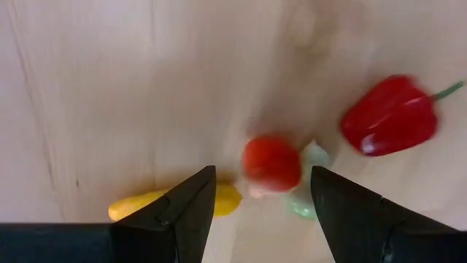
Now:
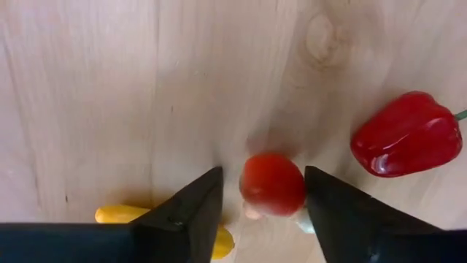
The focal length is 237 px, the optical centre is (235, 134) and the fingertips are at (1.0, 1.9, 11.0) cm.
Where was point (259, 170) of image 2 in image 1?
[258, 153]
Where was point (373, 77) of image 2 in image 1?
[357, 61]
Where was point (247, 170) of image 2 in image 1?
[247, 153]
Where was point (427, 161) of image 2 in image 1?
[408, 140]
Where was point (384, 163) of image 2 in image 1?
[370, 143]
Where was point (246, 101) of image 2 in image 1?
[239, 89]
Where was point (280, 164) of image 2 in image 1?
[277, 145]
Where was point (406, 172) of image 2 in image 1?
[390, 151]
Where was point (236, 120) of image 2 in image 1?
[232, 106]
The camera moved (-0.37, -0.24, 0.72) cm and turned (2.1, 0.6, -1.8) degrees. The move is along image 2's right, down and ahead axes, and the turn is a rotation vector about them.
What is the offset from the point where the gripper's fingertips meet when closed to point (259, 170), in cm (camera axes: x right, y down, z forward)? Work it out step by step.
Same point in image 1: (258, 153)
Lens distortion: small
With the camera's turn undone = (258, 153) rotated by (-2.1, -0.6, 1.8) degrees = (255, 162)
Disparity in y = 162 - 170 = -8 px, too small to triangulate
Estimated depth ≈ 9.4 cm
Right of the camera = (x - centre x) * depth / focal length = (259 - 235) * 9.4 / 237 = 1.0 cm
Down from the camera = (y - centre y) * depth / focal length = (170 - 134) * 9.4 / 237 = 1.4 cm
Offset = (right, down, depth) - fingertips = (1.0, 1.4, 9.4) - (1.0, 1.9, 11.0) = (0.0, -0.5, -1.6) cm
Would closing now pinch that exact spot? yes
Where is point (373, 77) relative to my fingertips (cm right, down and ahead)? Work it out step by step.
Same point in image 1: (357, 61)
Lens distortion: small
With the camera's turn undone = (357, 61) rotated by (-2.1, -0.6, 1.8) degrees = (355, 75)
Disparity in x = 355 - 373 = -18 px
Pixels from centre = 355 - 235 = 120 px
Depth = (focal length * move right - pixels from centre * move ahead) / disparity = (237 * (-0.37) - 120 * 0.72) / (-18) = (-87.69 - 86.4) / (-18) = -174.09 / (-18) = 9.7 cm
Right of the camera = (x - centre x) * depth / focal length = (373 - 235) * 9.7 / 237 = 5.6 cm
Down from the camera = (y - centre y) * depth / focal length = (77 - 134) * 9.7 / 237 = -2.3 cm
Offset = (right, down, depth) - fingertips = (5.6, -2.3, 9.7) - (1.0, 1.9, 11.0) = (4.6, -4.2, -1.3) cm
Would closing now pinch that exact spot? no
